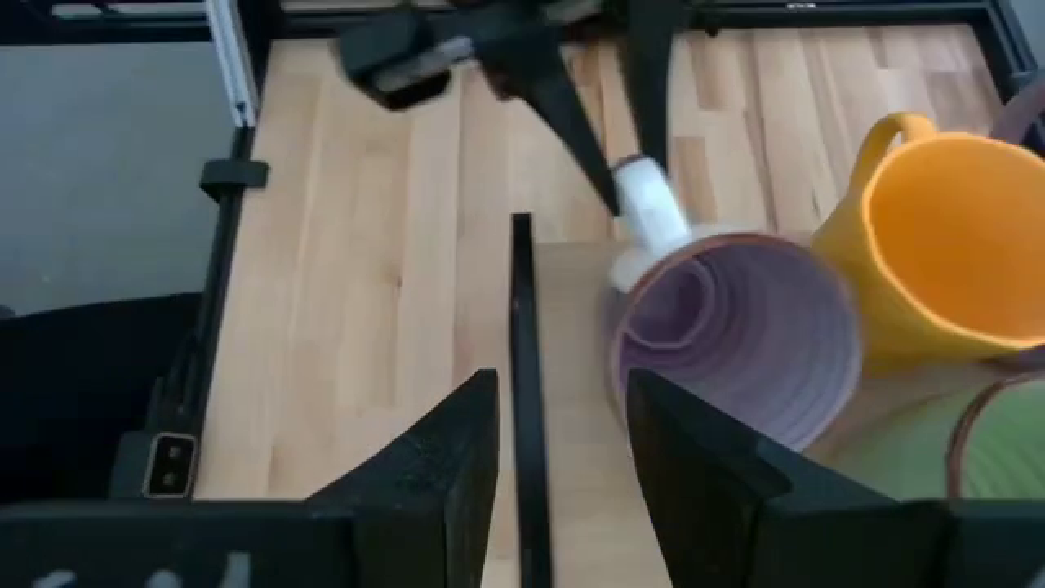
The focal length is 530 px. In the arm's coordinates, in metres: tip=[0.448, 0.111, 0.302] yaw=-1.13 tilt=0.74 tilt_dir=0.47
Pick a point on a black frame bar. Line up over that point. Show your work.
Black frame bar: at (523, 351)
Spot straight below the gripper: (551, 451)
Error right in the picture ≈ -0.012 m
Error up in the picture ≈ 0.044 m
Picture right, in the arm's axes = (cos(yaw), sin(yaw)) = (cos(-1.13), sin(-1.13)) = (0.427, -0.904)
Picture up, in the arm's axes = (-sin(yaw), cos(yaw)) = (0.904, 0.427)
Move = error right × picture right + error up × picture up = -0.012 × (0.427, -0.904) + 0.044 × (0.904, 0.427) = (0.035, 0.030) m
New position = tip + move = (0.448, 0.111) + (0.035, 0.030) = (0.483, 0.141) m
Distance to move = √(0.035² + 0.030²) = 0.046 m
Lined up before the move (within 0.02 m)? 0.046 ≥ 0.02, so no
